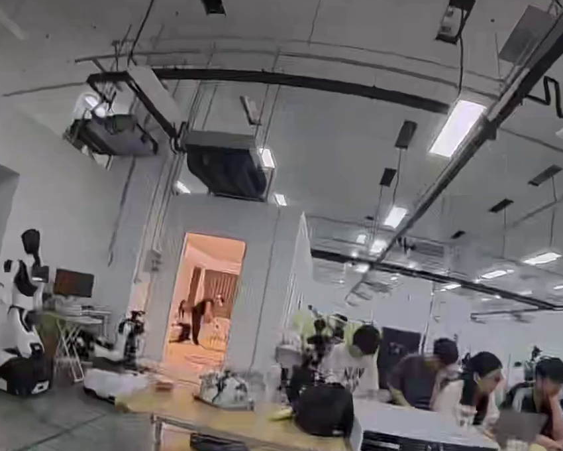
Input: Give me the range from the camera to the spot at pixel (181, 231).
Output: 673 centimetres
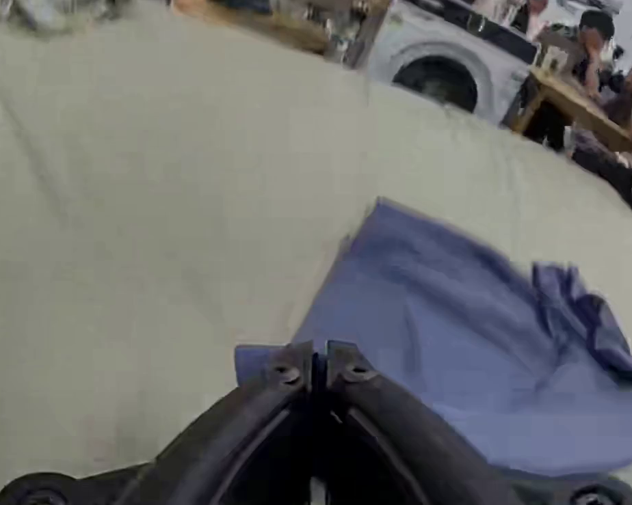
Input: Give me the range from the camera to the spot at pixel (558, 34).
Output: 141 centimetres
